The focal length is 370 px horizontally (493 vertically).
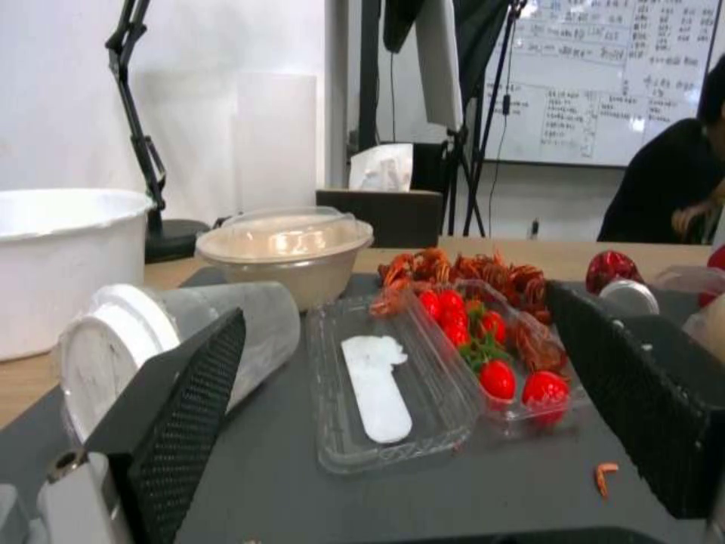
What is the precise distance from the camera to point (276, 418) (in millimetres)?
268

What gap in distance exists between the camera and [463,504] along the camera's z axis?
0.684 ft

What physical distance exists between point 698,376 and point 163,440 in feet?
0.361

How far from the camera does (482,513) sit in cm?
20.4

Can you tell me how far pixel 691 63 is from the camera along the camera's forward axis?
2.312 metres

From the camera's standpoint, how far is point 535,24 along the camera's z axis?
7.460 ft

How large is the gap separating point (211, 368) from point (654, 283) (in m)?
0.652

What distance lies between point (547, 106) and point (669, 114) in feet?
2.681

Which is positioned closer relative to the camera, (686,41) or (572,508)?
(572,508)

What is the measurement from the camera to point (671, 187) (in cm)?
149.5

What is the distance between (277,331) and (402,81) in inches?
88.89

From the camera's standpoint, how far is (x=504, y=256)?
2.237 feet

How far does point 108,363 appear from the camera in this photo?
0.185 metres

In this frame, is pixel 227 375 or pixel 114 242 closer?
pixel 227 375

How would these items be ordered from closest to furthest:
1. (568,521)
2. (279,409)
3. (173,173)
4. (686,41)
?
(568,521)
(279,409)
(173,173)
(686,41)

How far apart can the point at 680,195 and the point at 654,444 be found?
1888 mm

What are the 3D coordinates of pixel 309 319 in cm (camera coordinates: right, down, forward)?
(-5.5, 3.4, 38.6)

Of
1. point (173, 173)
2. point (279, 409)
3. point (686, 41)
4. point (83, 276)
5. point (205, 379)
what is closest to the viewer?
point (205, 379)

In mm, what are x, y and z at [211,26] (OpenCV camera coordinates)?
(-286, -357, 692)

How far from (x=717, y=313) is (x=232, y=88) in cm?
75.1

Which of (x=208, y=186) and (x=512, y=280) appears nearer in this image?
(x=512, y=280)

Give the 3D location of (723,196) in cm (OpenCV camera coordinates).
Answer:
(138.8, -23.2, 139.5)

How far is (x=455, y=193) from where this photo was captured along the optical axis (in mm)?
2304
